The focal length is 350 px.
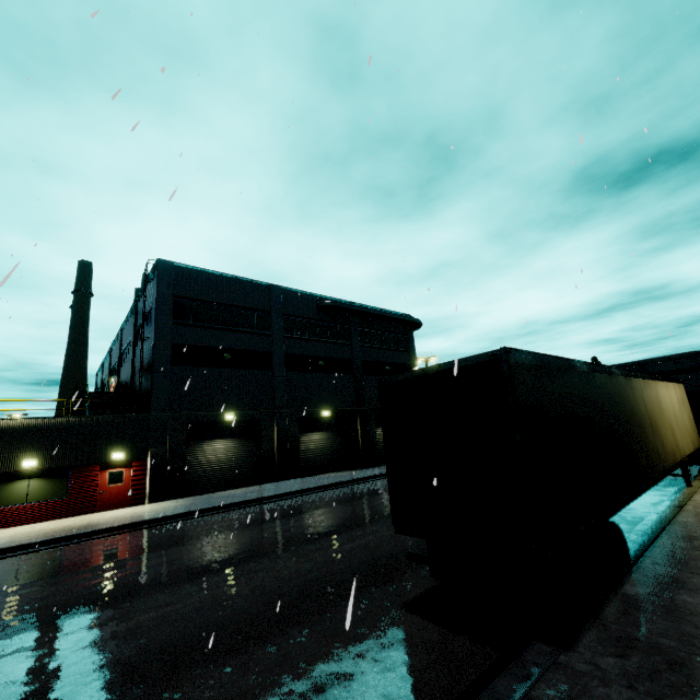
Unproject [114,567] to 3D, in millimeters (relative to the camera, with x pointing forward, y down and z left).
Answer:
(9797, 6077, 6598)

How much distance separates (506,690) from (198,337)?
2345 centimetres

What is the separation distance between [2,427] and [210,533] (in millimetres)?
12432

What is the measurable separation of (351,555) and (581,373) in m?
6.95

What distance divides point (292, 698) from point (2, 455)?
19740 millimetres

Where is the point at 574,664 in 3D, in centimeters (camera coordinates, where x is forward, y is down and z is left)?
(397, 357, -255)

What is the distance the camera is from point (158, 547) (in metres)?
11.4

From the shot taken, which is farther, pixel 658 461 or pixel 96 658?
pixel 658 461

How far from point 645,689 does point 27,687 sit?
303 inches

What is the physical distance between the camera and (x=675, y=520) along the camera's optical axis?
8656 millimetres

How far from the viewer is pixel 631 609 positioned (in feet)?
16.2

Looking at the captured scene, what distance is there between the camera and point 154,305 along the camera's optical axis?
72.8ft

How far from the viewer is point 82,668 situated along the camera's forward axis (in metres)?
5.18

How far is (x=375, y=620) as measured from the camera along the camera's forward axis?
228 inches

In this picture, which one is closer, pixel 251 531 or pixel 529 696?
pixel 529 696

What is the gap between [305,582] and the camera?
24.8 ft

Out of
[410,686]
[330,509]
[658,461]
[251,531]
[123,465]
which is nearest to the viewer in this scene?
[410,686]

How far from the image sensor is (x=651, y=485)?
8.14 m

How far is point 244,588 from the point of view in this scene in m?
7.52

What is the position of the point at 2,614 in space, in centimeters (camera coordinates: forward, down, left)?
(735, 555, 729)

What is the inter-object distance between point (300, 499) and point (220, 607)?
11.7 metres

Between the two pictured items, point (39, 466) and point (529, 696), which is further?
point (39, 466)

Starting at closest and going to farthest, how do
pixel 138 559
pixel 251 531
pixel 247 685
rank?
pixel 247 685
pixel 138 559
pixel 251 531
